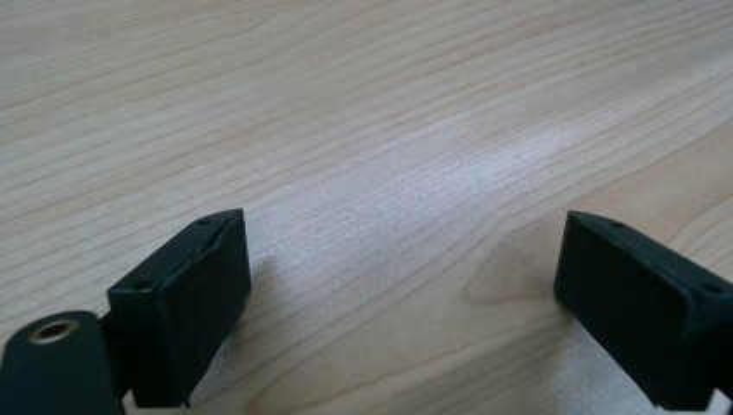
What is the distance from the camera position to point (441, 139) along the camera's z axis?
125 millimetres

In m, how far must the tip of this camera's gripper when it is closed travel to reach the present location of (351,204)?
0.016

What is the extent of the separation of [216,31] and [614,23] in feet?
0.524

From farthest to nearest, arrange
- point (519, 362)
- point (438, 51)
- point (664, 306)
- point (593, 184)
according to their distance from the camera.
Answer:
point (438, 51)
point (593, 184)
point (519, 362)
point (664, 306)

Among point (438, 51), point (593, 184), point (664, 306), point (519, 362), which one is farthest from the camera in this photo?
point (438, 51)

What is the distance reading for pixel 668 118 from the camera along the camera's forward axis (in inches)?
5.11

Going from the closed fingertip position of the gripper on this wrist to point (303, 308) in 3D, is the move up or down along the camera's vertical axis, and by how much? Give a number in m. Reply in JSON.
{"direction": "down", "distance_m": 0.021}

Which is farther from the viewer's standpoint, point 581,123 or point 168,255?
point 581,123

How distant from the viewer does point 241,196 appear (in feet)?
0.378

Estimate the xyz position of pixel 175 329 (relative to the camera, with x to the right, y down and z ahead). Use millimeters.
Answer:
(-32, 21, 62)

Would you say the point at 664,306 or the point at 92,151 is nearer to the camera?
the point at 664,306

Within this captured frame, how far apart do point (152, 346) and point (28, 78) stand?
133 mm

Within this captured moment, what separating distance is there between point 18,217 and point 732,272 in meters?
0.208

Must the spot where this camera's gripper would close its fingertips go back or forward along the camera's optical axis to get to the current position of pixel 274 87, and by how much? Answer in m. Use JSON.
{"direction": "forward", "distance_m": 0.022}

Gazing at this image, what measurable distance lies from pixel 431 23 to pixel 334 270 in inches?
4.24

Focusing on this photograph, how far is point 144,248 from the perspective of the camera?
0.108 m

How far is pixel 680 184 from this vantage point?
0.119 m

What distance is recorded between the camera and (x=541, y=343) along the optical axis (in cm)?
9.9

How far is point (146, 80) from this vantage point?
5.31 inches

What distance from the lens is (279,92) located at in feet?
0.436

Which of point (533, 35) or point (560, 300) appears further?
point (533, 35)

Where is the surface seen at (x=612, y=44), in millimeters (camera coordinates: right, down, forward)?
(97, -64, 145)

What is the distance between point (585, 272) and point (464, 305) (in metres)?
0.032

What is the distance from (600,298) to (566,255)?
1.2 centimetres

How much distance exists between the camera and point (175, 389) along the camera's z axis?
6.4 centimetres

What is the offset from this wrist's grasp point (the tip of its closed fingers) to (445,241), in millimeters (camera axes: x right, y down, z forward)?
(13, 3, -3)

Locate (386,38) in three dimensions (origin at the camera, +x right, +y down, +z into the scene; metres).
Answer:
(0.008, -0.066, 0.145)
